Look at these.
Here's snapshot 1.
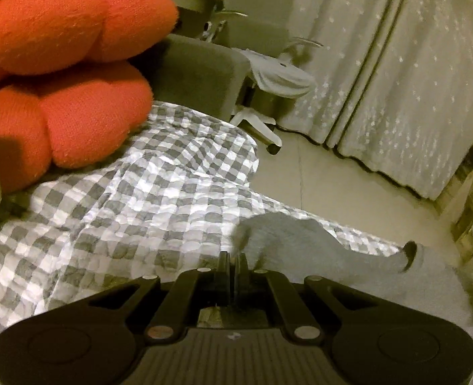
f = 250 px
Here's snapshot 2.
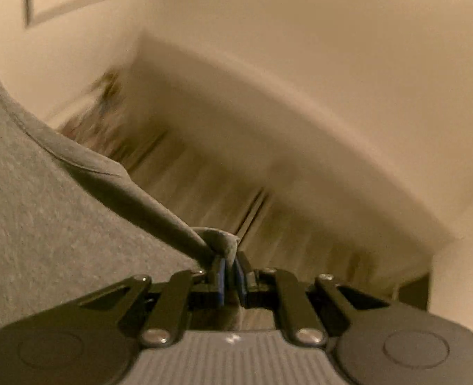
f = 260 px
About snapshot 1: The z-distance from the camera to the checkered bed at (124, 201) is 23.3 centimeters.
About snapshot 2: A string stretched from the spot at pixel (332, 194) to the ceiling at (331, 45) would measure 125.5 centimeters.
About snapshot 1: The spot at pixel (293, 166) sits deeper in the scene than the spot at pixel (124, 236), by 113.3 centimeters.
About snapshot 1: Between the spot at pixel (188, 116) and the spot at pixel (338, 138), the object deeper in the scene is the spot at pixel (338, 138).
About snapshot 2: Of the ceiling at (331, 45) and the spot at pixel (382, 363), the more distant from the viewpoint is the ceiling at (331, 45).
